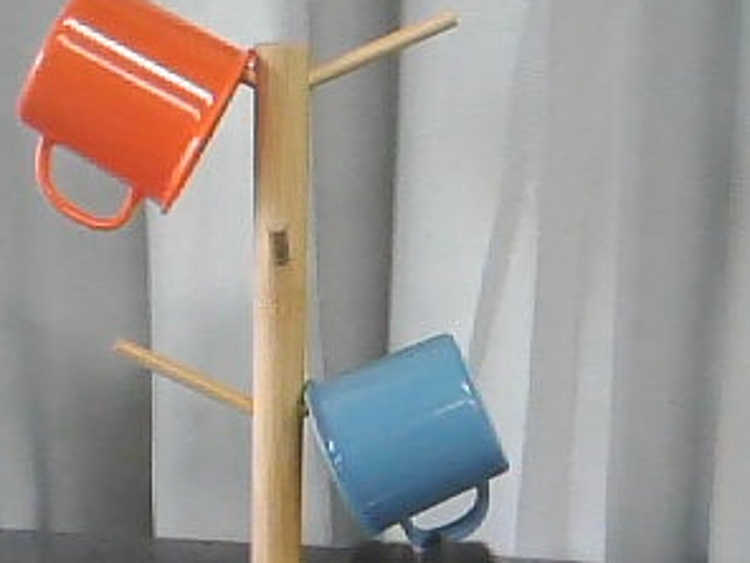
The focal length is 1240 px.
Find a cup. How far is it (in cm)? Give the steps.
Position in the image: (130, 87)
Opposite edges: (32, 69), (199, 155)
Size in pixels = √((199 - 32)² + (155 - 69)²) = 188 px
Real size ≈ 6.6 cm
Distance = focal length · real size / size in pixels = 1240 · 6.6 / 188 = 43.5 cm
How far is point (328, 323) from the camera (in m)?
0.698
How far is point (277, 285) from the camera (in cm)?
50.5
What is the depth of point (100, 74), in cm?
45.5
